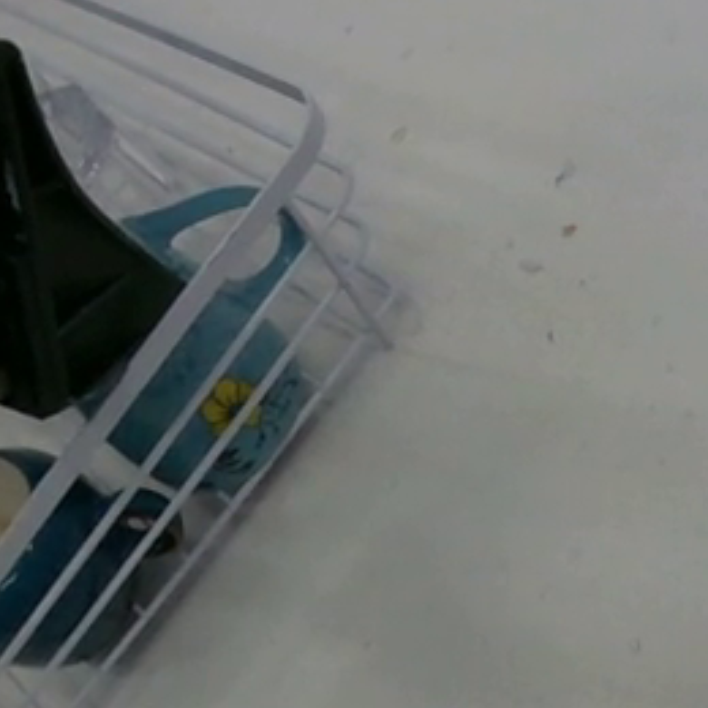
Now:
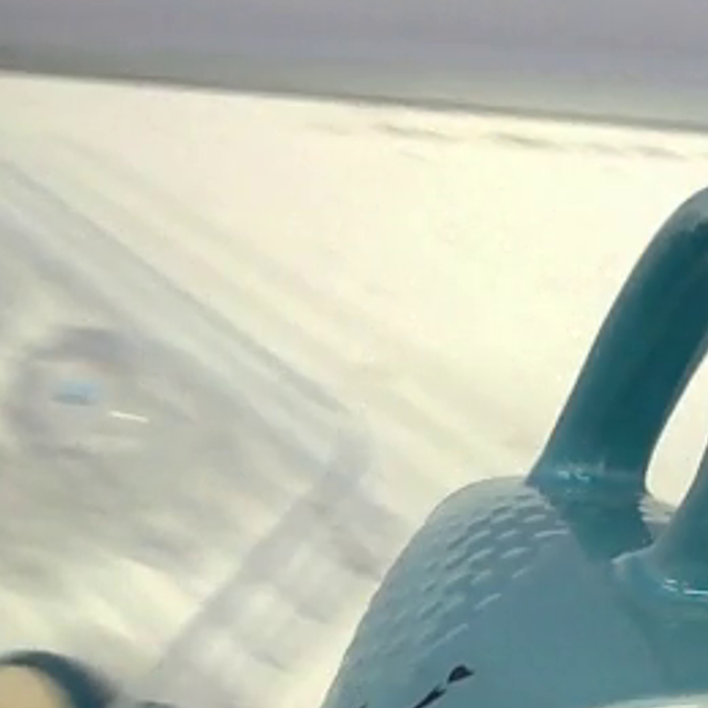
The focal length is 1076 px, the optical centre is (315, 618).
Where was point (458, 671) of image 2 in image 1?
moved
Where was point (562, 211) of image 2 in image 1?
out of view
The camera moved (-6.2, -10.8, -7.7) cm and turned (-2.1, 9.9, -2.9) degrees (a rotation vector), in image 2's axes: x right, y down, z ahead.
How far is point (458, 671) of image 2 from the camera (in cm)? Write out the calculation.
In image 1: it moved, so can't triangulate
Estimated depth: about 11.6 cm
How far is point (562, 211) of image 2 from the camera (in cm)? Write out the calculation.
In image 1: out of view, so can't triangulate
Estimated depth: about 53.9 cm
